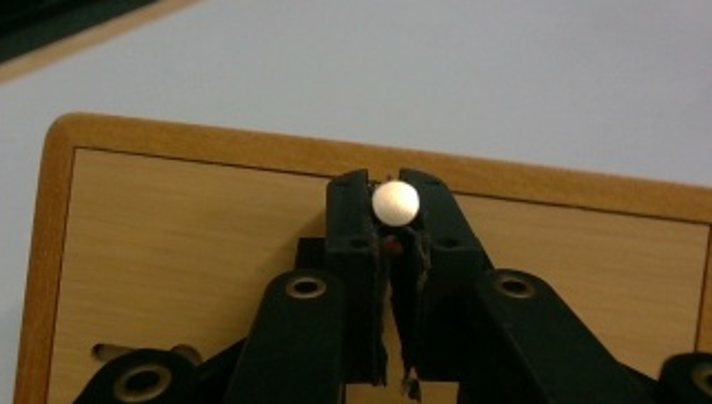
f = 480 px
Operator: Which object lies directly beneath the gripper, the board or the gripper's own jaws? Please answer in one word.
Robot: Board
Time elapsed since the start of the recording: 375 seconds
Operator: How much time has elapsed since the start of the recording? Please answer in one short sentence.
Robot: The elapsed time is 375 seconds.
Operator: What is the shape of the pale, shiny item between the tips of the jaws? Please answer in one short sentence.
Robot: The item appears round.
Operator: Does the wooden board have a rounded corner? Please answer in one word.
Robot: Yes
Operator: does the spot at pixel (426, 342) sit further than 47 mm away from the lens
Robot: yep
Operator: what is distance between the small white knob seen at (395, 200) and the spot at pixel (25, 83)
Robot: approximately 302 mm
